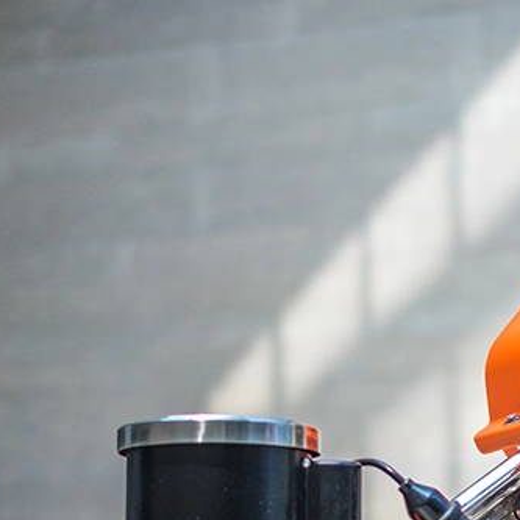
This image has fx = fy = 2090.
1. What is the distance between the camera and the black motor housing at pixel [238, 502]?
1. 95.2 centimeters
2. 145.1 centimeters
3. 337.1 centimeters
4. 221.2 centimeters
4. 221.2 centimeters
